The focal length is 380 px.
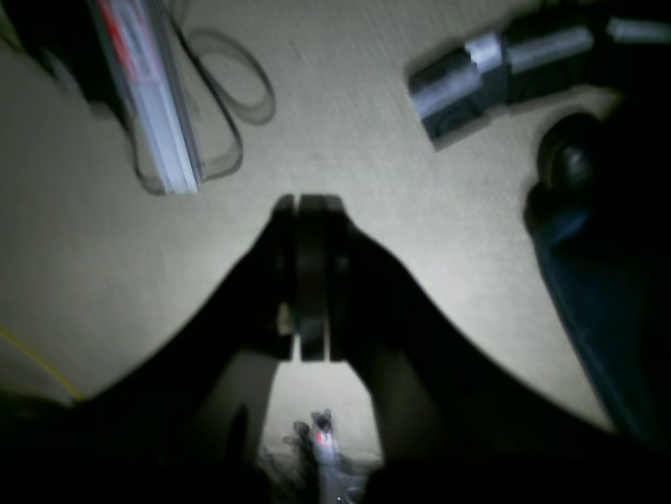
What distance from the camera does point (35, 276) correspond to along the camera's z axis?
0.964 meters

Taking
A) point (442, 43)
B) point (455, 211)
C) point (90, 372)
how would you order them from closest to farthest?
point (442, 43) < point (455, 211) < point (90, 372)

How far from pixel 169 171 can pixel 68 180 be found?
0.860 feet

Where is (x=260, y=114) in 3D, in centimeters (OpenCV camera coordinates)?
(-14.0, -25.4, 70.4)

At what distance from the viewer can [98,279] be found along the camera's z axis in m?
0.968

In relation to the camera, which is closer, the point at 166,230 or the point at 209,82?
the point at 209,82

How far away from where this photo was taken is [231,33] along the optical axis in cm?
62.5

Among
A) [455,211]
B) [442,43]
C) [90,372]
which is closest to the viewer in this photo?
[442,43]

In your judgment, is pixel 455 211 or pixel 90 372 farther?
pixel 90 372

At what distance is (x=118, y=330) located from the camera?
1.084 metres

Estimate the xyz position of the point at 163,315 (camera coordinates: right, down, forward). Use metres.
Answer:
(-0.478, 0.176, 1.044)

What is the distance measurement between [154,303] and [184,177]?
0.449 metres

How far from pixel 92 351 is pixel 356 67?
3.637 ft

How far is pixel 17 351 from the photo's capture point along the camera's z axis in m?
1.145

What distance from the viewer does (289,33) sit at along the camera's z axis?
2.053 ft

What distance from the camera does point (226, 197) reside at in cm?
81.6

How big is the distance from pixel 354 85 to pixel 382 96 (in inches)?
2.11

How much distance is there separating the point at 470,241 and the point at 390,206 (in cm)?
20.8

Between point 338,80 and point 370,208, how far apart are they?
0.267 metres

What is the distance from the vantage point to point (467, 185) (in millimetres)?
785

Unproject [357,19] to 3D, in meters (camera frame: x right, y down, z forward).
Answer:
(0.035, -0.372, 0.616)

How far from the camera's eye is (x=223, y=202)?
32.43 inches
